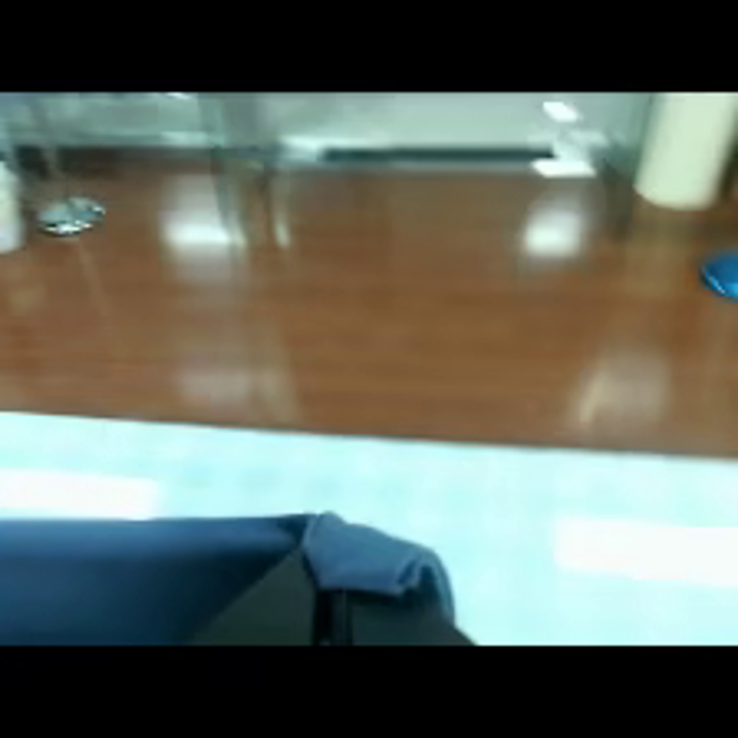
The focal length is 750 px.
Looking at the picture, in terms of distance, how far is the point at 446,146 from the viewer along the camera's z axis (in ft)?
4.353
